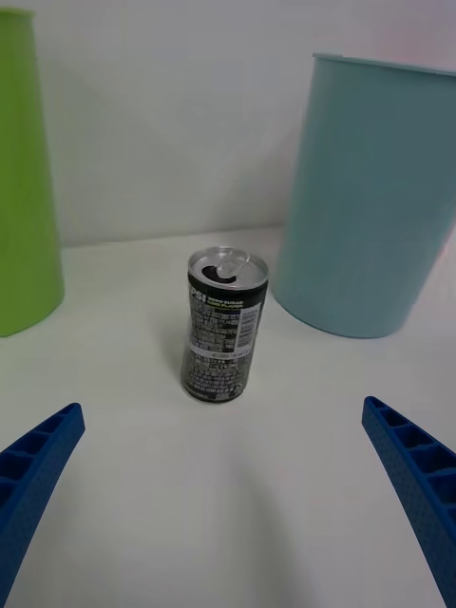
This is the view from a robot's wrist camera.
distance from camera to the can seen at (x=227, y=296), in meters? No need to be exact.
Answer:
Close to 0.22 m.
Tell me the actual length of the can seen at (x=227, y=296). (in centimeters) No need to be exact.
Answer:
About 11 cm.
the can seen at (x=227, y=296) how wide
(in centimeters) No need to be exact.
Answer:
4 cm wide.
